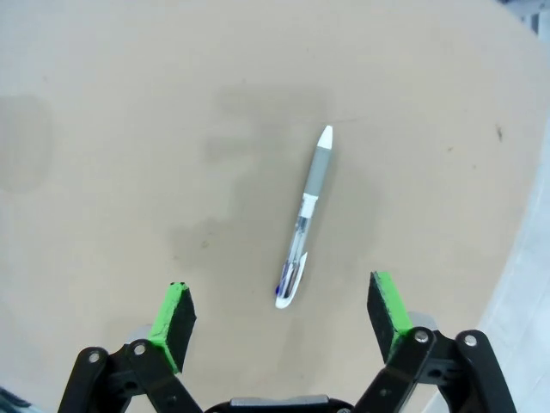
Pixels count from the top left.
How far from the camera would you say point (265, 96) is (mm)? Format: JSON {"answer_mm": 208}
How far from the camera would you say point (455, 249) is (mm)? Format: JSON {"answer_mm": 259}
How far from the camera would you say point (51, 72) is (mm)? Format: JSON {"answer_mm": 181}
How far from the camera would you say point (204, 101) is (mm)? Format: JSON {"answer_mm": 204}
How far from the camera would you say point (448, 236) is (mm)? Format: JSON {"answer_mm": 254}
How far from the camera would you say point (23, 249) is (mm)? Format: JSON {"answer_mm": 213}
